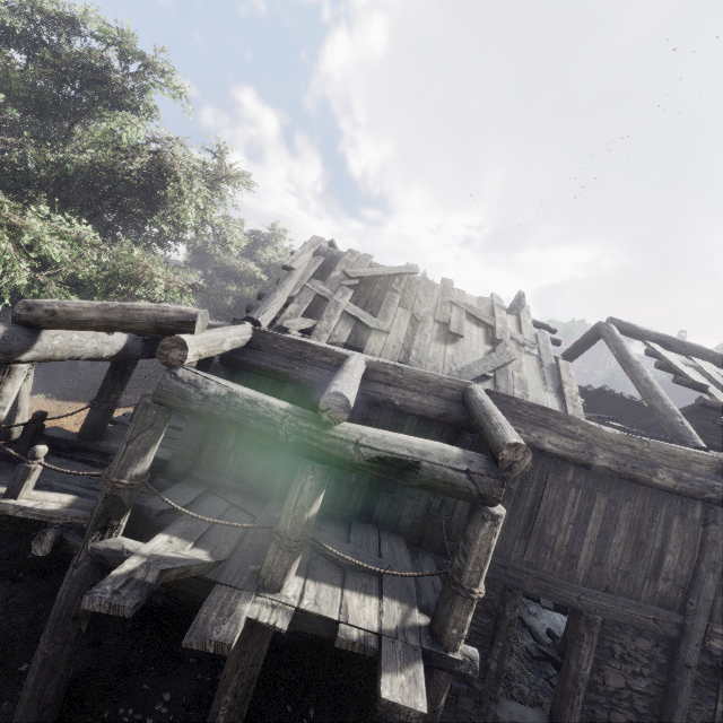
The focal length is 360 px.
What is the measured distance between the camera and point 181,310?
4926 mm

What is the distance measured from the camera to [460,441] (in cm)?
655

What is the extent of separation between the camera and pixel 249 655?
14.7ft

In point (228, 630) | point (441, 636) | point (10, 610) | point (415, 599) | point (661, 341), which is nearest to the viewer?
point (228, 630)

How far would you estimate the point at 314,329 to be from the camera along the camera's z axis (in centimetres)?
793

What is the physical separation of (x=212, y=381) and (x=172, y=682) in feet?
16.1

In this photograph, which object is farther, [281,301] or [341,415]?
[281,301]

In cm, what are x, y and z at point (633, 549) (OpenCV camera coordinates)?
(493, 341, 656)

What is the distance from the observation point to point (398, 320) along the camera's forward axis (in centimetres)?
881

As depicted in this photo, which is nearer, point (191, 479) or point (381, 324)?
point (191, 479)

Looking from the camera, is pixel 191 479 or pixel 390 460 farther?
pixel 191 479

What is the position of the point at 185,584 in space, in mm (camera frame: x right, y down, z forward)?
(-2211, 2809, 4551)

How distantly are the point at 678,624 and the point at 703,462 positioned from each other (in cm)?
289

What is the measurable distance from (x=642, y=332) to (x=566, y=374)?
181 inches

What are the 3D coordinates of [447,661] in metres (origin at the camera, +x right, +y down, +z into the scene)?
(1.05, 3.64, 4.39)

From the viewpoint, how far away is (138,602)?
12.4ft

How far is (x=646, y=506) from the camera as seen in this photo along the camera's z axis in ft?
21.7

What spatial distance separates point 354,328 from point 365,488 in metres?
3.51

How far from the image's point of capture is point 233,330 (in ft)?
20.0

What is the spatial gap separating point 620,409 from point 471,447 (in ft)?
37.3

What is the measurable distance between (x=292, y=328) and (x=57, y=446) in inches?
197

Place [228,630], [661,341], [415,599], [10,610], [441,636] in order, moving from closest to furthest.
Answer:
[228,630] → [441,636] → [415,599] → [10,610] → [661,341]

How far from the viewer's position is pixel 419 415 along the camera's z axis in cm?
659
